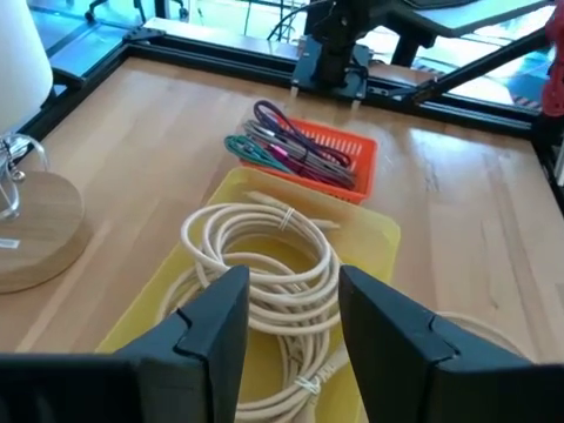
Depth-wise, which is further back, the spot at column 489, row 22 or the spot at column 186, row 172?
the spot at column 489, row 22
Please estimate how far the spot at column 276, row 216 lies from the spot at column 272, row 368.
around 14.5 centimetres
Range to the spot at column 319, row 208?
around 41.1 centimetres
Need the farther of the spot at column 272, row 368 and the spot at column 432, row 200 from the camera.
the spot at column 432, row 200
